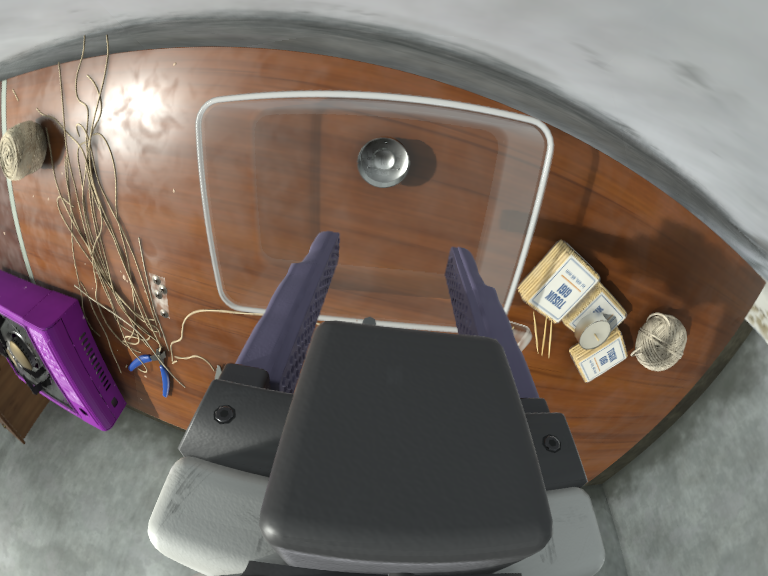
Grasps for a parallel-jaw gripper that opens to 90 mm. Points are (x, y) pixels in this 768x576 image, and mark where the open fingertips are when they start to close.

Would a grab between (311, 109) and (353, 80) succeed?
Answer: No

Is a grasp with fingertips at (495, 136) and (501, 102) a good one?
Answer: No

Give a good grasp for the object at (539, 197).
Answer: [[372, 116], [375, 76]]

